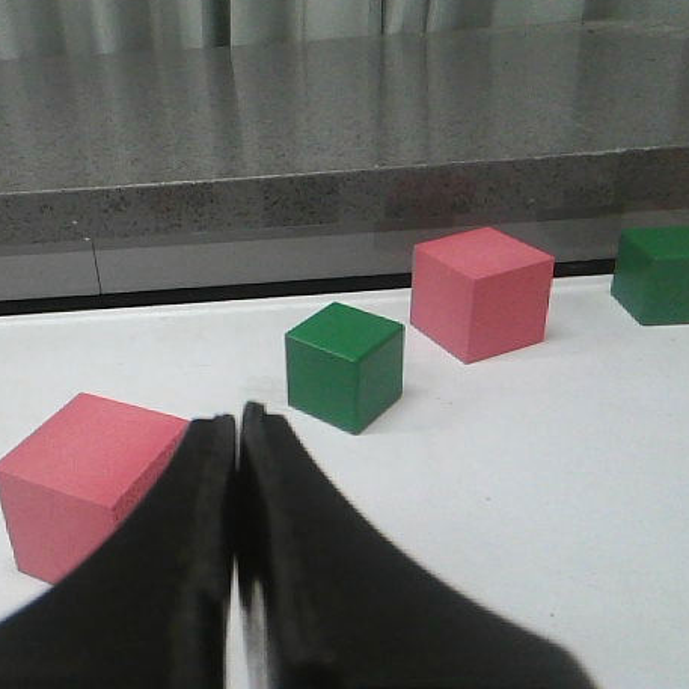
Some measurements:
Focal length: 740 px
<question>If you cropped inward from the left edge of this photo, which would be cut off first, the pink cube at (77,480) or the green cube at (344,364)?</question>
<answer>the pink cube</answer>
<question>Is it untrue that the pink cube at (77,480) is not left of the green cube at (344,364)?</question>
<answer>yes</answer>
